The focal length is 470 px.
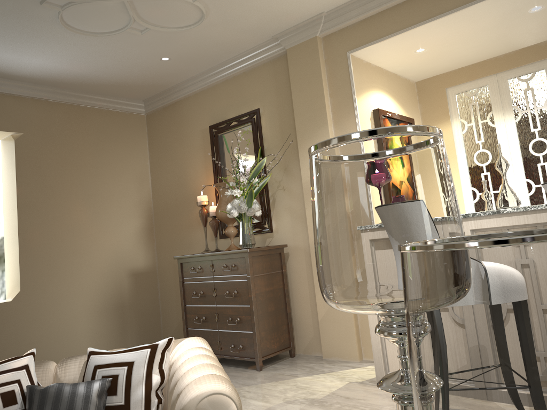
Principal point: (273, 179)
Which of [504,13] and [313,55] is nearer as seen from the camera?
[504,13]

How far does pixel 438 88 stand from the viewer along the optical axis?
3.96 m

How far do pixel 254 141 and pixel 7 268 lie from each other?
7.42 ft

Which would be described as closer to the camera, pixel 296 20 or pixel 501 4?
pixel 501 4

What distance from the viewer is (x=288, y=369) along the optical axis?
3.10 m

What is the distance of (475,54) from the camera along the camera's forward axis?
3566mm

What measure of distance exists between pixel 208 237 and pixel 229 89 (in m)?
1.30

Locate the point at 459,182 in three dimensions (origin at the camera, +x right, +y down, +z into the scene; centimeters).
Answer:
(150, 3, 382)

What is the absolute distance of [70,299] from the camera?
13.0 feet

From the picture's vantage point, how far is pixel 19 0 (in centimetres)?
274

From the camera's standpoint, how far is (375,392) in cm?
249

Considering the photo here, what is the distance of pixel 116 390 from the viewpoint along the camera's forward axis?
1.28 meters

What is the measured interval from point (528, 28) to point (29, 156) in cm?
388

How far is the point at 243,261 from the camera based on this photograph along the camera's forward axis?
10.7 feet

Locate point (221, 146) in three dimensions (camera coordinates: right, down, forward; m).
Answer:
(-0.45, -0.29, 4.09)

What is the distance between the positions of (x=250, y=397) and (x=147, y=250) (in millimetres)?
2322

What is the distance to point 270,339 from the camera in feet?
10.7

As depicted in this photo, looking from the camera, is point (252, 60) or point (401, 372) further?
point (252, 60)

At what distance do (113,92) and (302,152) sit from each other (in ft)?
6.76

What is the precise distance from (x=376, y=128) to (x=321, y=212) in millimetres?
163

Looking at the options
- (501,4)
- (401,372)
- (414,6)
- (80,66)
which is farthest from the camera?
(80,66)

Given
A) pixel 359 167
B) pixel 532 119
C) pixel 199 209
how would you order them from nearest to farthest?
pixel 359 167 < pixel 532 119 < pixel 199 209

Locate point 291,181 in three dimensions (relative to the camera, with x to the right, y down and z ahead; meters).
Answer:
(0.14, 0.01, 3.57)
